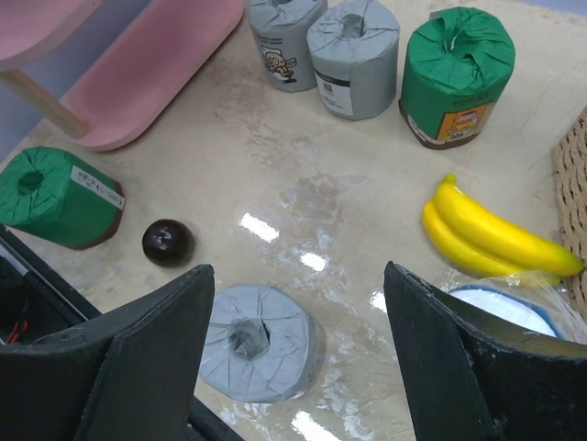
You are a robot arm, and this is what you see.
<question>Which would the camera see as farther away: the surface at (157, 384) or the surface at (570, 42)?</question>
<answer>the surface at (570, 42)</answer>
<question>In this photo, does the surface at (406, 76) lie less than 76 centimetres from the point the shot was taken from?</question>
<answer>yep</answer>
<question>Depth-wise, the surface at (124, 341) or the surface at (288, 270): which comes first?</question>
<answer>the surface at (124, 341)</answer>
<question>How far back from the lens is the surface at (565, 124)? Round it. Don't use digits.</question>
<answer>forty-five centimetres</answer>
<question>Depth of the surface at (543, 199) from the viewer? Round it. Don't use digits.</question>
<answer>forty-two centimetres</answer>
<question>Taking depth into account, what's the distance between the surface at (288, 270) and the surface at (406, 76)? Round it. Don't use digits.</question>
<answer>twenty-seven centimetres</answer>
